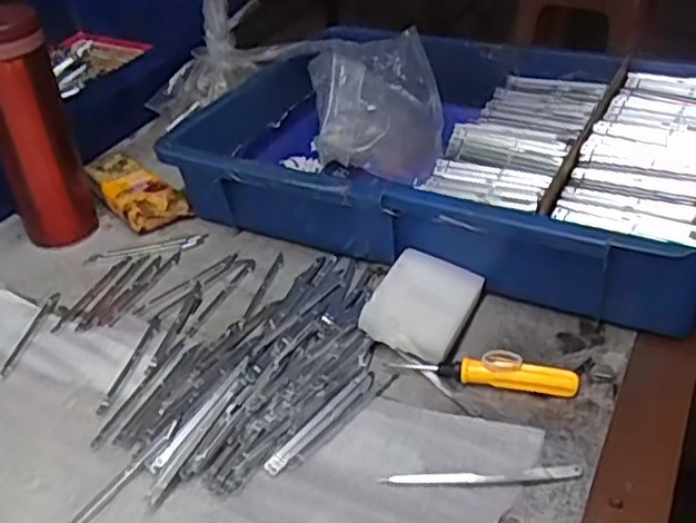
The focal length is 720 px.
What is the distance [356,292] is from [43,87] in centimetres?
27.5

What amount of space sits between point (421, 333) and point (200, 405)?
0.143 m

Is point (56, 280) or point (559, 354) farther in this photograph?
point (56, 280)

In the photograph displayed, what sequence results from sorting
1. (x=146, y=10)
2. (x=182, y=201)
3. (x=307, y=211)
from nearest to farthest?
(x=307, y=211)
(x=182, y=201)
(x=146, y=10)

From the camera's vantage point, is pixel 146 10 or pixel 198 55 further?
pixel 146 10

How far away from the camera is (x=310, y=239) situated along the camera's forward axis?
564 mm

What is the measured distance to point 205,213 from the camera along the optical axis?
1.975 feet

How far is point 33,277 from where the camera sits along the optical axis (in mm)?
563

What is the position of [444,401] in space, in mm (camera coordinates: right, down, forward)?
(58, 84, 437)

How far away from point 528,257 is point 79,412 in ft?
0.975

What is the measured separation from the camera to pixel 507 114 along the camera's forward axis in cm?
60.2

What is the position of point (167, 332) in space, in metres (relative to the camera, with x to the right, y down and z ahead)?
(-0.126, 0.049, 0.505)

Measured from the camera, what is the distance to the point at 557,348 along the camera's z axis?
46.6 cm

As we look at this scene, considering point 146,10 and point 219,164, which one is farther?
point 146,10

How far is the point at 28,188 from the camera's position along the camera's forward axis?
0.560 metres

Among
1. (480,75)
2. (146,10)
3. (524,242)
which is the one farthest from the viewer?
(146,10)

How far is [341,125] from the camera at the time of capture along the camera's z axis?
598mm

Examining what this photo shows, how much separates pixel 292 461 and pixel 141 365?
13.5 cm

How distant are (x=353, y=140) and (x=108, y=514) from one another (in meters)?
0.351

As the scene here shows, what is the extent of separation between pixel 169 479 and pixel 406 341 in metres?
0.164

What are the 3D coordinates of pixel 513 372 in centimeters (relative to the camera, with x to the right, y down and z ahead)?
(9.9, 6.6, 43.3)

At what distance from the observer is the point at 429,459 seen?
1.327ft

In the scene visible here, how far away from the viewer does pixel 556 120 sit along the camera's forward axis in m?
0.591
